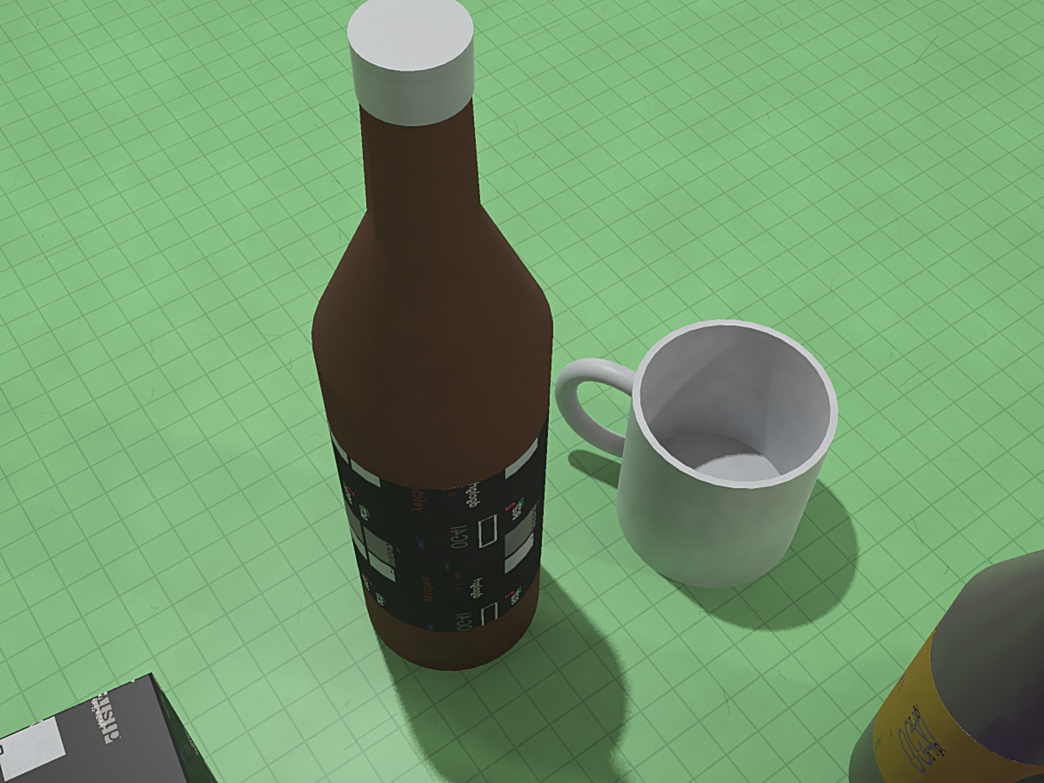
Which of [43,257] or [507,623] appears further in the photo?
[43,257]

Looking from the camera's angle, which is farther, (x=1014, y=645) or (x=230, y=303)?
(x=230, y=303)

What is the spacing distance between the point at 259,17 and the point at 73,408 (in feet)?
0.973

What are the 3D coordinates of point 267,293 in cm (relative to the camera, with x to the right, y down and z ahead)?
(-13.1, -5.0, 63.4)

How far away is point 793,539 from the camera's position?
55.6 cm

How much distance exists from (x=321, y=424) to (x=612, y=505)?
14.4 centimetres

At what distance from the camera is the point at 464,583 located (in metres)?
0.452

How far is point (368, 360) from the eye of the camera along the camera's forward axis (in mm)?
359

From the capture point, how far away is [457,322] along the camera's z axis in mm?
349

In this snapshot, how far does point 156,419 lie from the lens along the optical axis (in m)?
0.589

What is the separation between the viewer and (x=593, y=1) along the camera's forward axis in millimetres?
773

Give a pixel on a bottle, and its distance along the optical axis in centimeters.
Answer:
[434,358], 35.3 centimeters

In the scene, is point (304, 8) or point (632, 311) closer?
point (632, 311)

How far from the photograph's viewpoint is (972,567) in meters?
0.549

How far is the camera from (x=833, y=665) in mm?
522

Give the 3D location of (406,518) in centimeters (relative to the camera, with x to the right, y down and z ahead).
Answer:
(-3.9, 4.3, 41.3)

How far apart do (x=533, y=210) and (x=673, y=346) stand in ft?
0.593

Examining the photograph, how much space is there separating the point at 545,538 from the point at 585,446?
0.052m
